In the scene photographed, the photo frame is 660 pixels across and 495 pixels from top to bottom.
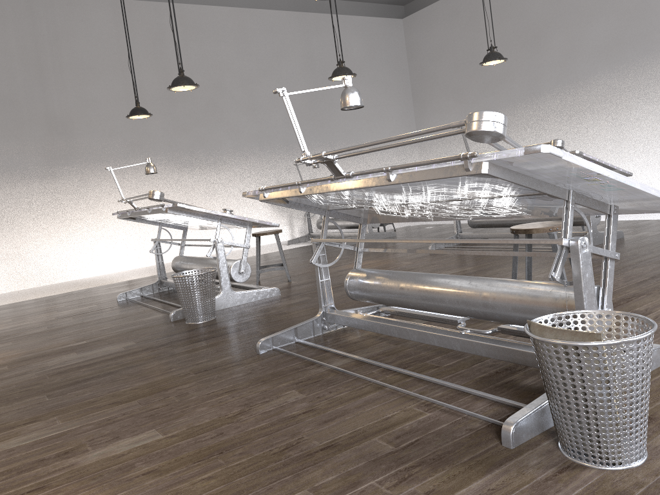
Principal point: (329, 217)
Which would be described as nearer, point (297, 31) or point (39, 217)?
point (39, 217)

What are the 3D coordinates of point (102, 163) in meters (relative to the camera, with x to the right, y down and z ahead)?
(-3.60, -0.86, 9.01)

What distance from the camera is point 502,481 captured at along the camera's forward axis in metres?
1.58

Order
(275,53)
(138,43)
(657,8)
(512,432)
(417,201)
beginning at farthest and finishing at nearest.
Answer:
(275,53) → (138,43) → (657,8) → (417,201) → (512,432)

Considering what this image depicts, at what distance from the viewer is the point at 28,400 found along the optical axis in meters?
2.91

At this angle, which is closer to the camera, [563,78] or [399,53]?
[563,78]

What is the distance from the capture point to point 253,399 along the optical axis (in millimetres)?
2479

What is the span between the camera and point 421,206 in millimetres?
2848

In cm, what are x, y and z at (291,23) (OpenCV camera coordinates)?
(-75, -375, 1101)

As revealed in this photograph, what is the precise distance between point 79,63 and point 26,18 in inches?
36.5

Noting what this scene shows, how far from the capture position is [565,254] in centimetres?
203

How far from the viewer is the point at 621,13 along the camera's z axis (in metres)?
8.68

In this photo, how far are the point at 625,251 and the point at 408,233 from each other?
429cm

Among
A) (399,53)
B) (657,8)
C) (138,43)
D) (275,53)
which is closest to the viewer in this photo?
(657,8)

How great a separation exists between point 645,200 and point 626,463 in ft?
3.08

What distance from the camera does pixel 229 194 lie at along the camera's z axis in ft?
33.4

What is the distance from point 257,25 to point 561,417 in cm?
1009

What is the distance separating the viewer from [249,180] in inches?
410

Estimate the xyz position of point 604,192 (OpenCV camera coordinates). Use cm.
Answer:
(97, -9, 203)

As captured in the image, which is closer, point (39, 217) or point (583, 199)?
point (583, 199)

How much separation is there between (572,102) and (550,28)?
1327 mm

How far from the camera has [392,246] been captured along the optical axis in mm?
7535

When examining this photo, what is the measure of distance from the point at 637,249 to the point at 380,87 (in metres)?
8.05
